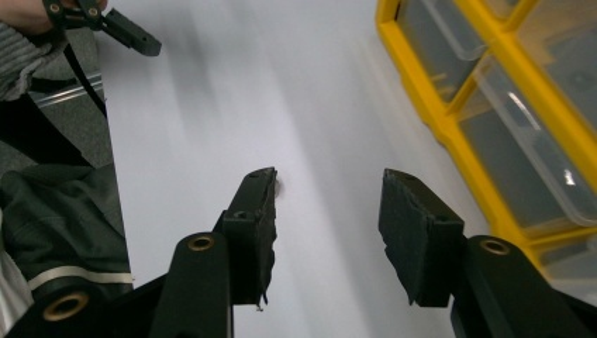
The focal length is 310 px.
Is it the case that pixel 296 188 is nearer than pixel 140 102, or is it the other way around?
pixel 296 188

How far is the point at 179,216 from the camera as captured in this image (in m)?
0.286

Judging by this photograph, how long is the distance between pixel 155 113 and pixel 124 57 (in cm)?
10.0

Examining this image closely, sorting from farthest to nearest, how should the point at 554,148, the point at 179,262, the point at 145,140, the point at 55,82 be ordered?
the point at 55,82 > the point at 145,140 > the point at 554,148 > the point at 179,262

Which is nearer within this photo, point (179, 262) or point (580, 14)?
point (179, 262)

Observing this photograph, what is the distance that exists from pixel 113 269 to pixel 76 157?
0.264 meters

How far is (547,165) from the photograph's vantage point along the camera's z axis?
0.584ft

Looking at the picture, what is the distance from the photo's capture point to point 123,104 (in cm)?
33.8

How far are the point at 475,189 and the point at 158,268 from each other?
283 mm

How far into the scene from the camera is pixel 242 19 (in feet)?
1.243

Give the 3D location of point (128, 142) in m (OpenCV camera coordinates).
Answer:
(-0.177, -0.027, 0.319)

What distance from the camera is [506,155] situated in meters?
0.226

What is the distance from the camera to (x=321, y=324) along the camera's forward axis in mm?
242

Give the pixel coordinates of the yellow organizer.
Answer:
(486,106)

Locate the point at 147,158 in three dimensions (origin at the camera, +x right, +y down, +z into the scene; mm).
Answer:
(-154, -11, 311)

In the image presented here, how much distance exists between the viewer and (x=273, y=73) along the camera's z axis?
0.342 m

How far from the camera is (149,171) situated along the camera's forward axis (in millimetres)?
306

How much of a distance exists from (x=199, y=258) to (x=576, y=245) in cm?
22.7
